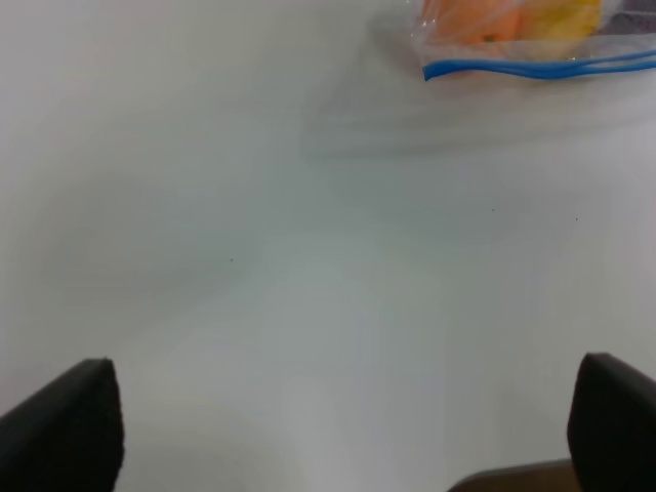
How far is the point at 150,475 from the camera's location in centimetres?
36.1

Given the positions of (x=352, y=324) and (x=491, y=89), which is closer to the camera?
(x=352, y=324)

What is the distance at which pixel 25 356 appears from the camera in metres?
0.399

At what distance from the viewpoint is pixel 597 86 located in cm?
55.3

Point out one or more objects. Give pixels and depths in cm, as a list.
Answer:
- bag [532, 36]: 51.3 cm

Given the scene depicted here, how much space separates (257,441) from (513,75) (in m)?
0.372

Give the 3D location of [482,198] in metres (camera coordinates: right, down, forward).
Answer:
(0.115, -0.040, 0.480)

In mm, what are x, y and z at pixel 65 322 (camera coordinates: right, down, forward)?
(-177, 48, 414)

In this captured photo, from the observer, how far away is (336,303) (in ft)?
1.406

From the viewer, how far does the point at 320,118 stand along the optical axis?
52.0 cm

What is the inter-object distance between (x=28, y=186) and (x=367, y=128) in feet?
0.878

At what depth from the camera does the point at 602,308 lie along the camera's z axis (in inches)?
17.07

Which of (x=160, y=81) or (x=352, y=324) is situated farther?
(x=160, y=81)

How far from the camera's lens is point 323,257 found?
0.449m

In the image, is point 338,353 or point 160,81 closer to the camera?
point 338,353

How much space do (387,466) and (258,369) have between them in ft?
0.328

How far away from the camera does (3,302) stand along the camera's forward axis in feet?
1.377

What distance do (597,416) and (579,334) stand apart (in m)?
0.332
